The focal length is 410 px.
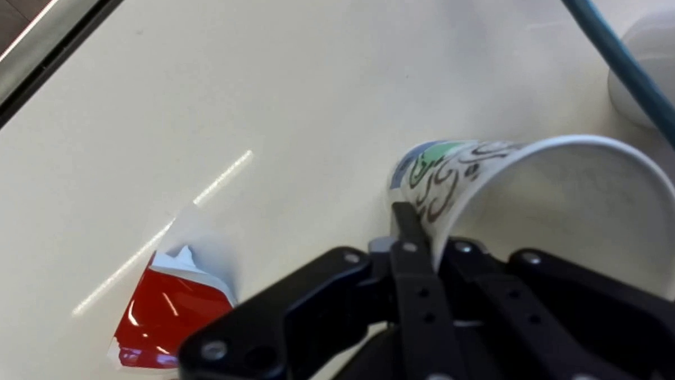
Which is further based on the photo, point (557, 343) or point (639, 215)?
point (639, 215)

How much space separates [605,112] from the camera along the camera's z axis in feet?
0.902

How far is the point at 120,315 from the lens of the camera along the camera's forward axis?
27.6 centimetres

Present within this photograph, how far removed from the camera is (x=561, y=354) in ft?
0.249

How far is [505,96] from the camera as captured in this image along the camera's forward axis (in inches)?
10.36

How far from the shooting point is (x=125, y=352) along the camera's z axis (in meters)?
0.257

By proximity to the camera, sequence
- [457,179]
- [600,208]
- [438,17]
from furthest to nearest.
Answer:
[438,17], [600,208], [457,179]

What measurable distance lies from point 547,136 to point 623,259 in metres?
0.136

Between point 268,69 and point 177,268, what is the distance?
0.412 feet

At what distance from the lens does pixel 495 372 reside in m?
0.082

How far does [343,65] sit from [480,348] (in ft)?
0.632

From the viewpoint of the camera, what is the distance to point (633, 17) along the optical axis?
257 mm

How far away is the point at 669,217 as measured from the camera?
14.2cm

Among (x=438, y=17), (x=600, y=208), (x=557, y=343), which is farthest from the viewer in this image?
(x=438, y=17)

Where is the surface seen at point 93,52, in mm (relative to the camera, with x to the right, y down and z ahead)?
(-135, -76, 228)

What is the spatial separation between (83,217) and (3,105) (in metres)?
0.075

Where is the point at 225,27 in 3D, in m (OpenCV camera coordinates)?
(-0.063, -0.092, 0.232)

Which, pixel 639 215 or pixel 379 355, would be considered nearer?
pixel 379 355

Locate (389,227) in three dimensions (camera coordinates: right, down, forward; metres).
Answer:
(0.035, 0.026, 0.282)

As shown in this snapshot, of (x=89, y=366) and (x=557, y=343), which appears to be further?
(x=89, y=366)

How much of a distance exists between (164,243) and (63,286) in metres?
0.071

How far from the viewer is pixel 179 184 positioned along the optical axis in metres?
0.255

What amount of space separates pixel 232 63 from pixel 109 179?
102 millimetres
